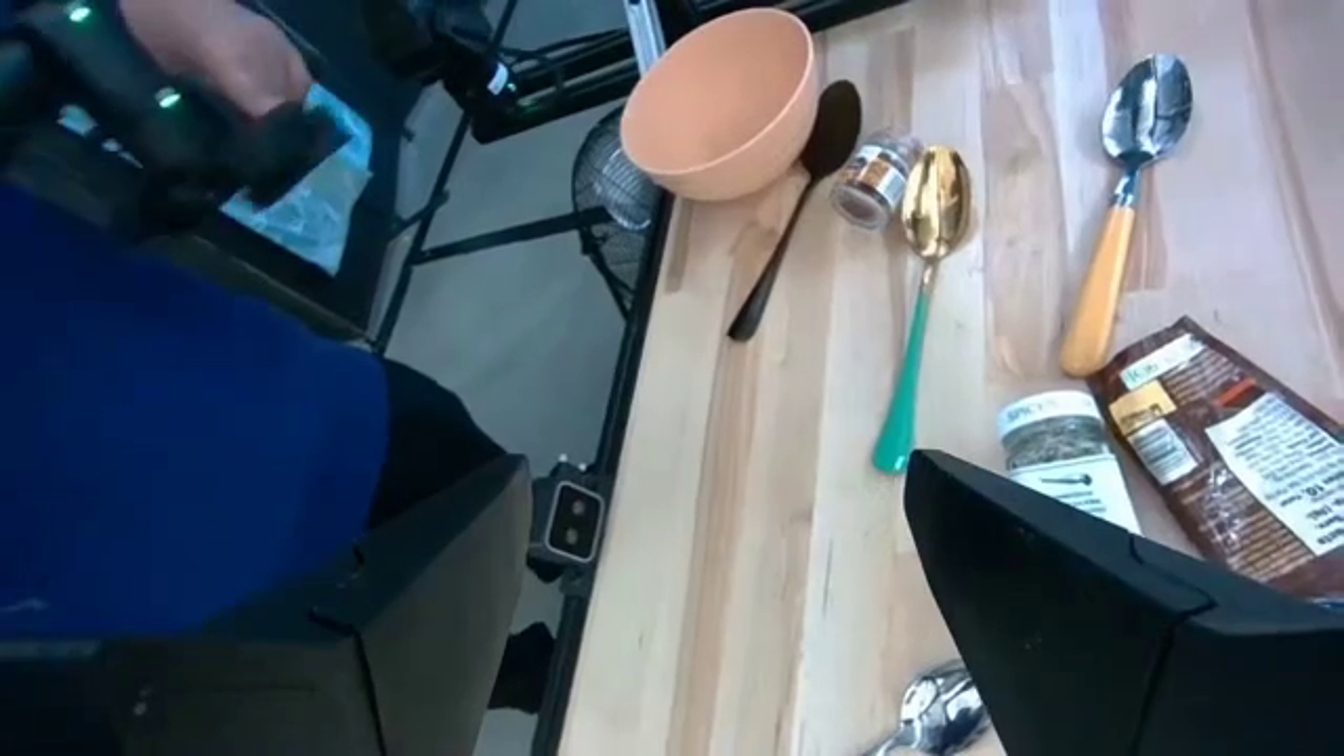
Q: Where should a robot be, right or left of the brown food packet at (1240, 450), to pull it away from the side edge of the picture it's nearest?
A: left
Q: If this image were a map with north pointing down, which of the handle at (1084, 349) or the spice jar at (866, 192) would lie further north?
A: the handle
Q: If a box is put right beside the spice jar on its right-hand side in the picture, is it horizontally closer to the brown food packet at (1240, 450) than the spice jar is?
A: yes
Q: Suppose the lens is sharp at the distance of the brown food packet at (1240, 450). Is the spice jar blurry from being in front of the focus or behind the focus?
A: behind the focus
Q: Turning the image 90 degrees counterclockwise, in which half would the handle land, bottom or top?
A: top
Q: If the image's left-right axis were kept as is, which side of the spice jar would the handle be on: right or left?
A: right
